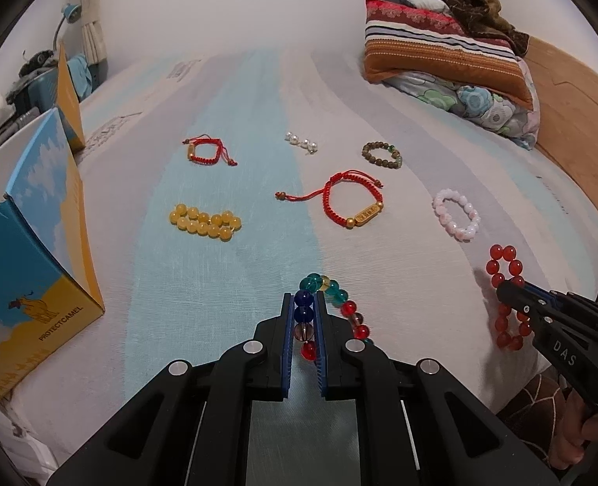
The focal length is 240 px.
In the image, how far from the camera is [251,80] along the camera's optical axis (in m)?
0.558

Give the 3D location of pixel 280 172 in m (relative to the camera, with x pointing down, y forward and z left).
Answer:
(-0.072, 0.239, 0.019)

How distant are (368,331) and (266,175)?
0.172 m

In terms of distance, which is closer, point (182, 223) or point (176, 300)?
point (176, 300)

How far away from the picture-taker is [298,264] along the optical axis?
172mm

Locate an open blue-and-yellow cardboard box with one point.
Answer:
(42,222)

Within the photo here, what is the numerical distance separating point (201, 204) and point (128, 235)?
0.074 m

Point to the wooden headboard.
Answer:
(571,116)

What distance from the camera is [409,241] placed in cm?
19.5

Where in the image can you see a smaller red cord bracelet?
(206, 149)

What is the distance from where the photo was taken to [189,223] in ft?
0.603

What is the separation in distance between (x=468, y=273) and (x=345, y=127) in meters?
0.279

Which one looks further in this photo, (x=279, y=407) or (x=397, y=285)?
(x=397, y=285)

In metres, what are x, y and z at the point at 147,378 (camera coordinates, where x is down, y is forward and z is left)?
(0.083, 0.109, 0.094)

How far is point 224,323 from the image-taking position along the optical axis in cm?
14.1

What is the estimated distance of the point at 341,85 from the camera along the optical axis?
0.606 meters

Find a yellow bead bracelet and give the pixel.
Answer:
(206, 222)

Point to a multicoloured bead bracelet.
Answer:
[337,296]

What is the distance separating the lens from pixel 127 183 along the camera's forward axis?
217 mm

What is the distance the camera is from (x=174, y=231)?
180 mm

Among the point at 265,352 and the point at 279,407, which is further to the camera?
the point at 279,407

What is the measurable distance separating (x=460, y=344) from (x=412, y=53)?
2.862 feet

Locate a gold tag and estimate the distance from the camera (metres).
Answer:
(366, 214), 0.201 metres
